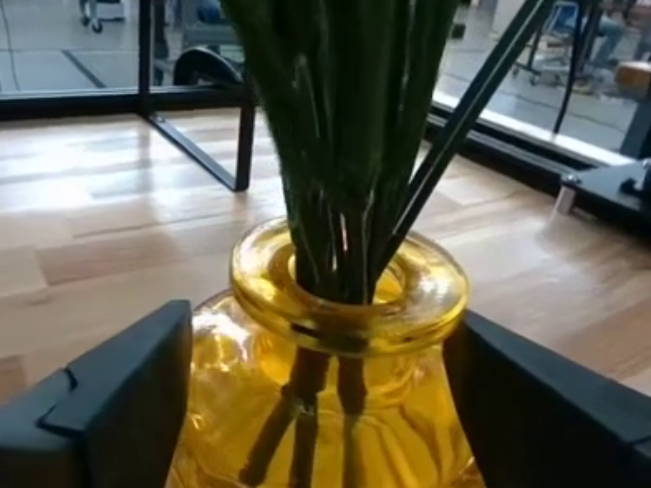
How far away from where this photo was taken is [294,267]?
99 mm

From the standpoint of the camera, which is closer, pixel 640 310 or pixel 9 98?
pixel 640 310

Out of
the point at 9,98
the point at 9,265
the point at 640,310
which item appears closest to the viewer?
the point at 9,265

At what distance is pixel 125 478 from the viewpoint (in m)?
0.071

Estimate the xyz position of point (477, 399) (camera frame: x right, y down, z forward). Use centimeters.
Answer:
(2.6, 2.7, 9.5)

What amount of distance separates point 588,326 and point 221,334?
0.237 m

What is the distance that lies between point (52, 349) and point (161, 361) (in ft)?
0.506

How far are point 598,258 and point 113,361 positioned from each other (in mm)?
343

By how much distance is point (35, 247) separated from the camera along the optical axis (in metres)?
0.273

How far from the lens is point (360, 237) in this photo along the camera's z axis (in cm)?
8.8

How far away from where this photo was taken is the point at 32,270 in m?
0.255

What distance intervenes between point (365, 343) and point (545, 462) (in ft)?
0.098

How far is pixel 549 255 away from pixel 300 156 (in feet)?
0.997

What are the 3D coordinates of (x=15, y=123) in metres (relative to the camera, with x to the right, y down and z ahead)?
(-0.266, -0.104, 0.436)

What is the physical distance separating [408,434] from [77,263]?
0.224 metres

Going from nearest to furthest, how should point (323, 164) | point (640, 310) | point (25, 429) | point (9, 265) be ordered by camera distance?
point (25, 429) < point (323, 164) < point (9, 265) < point (640, 310)

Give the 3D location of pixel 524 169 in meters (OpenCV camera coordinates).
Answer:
(0.164, -0.062, 0.462)

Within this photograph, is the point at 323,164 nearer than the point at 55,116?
Yes

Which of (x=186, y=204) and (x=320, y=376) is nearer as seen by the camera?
(x=320, y=376)

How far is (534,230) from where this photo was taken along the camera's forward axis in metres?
0.379

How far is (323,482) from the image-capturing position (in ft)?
0.291

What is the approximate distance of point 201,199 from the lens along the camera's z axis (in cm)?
35.2

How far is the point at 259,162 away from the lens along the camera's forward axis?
0.424 m
